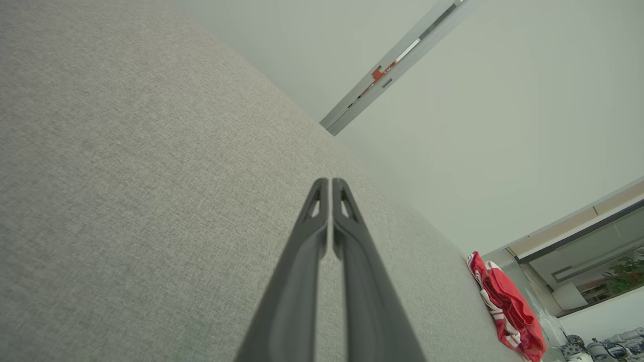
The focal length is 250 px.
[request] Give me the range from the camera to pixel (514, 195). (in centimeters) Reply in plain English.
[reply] Pixel (514, 195) lies at roughly 94.1 cm from the camera.
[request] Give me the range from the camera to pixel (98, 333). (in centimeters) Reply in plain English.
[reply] Pixel (98, 333) lies at roughly 12.6 cm from the camera.
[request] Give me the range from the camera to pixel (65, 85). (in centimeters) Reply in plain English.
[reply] Pixel (65, 85) lies at roughly 18.1 cm from the camera.
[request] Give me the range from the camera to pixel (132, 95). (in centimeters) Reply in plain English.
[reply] Pixel (132, 95) lies at roughly 21.8 cm from the camera.
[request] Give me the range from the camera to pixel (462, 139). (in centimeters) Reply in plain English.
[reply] Pixel (462, 139) lies at roughly 82.4 cm from the camera.
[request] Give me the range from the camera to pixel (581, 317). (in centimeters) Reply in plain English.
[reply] Pixel (581, 317) lies at roughly 261.4 cm from the camera.
